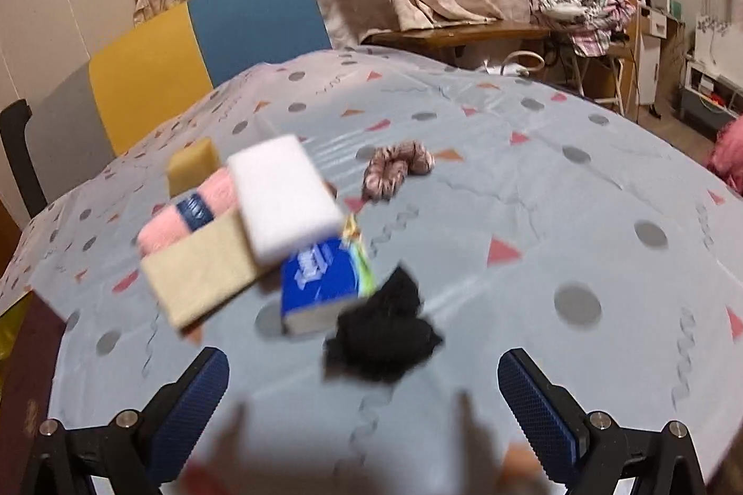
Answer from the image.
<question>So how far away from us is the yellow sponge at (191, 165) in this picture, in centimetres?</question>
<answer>Approximately 34.6 centimetres.</answer>
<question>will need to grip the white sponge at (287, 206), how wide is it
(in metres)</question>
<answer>Approximately 0.057 metres.</answer>
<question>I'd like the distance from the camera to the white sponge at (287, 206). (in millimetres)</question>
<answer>Approximately 193 millimetres.</answer>
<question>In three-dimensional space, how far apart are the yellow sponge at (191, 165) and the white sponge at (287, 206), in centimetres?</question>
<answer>Approximately 23.7 centimetres.</answer>
